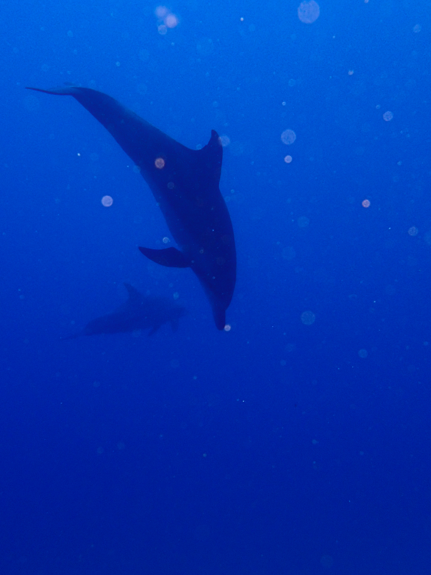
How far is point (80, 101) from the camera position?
171 inches

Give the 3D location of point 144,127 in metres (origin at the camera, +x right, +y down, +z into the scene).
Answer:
(-0.83, -1.86, 4.23)

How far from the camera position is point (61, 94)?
4.29 metres

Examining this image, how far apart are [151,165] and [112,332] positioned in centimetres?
674

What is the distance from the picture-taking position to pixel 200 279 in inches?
181

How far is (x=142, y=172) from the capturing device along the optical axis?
4605mm

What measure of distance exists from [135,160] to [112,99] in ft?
2.34

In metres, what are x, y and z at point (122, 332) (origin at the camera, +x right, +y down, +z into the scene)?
(-2.62, 1.26, 10.18)

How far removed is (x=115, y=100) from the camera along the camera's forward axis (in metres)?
4.37

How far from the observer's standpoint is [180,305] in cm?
1139

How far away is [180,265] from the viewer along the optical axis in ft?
14.5

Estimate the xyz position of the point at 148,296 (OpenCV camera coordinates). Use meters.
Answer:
(-2.04, 0.26, 10.98)

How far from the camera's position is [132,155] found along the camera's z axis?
14.6 feet

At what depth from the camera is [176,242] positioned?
4746 millimetres
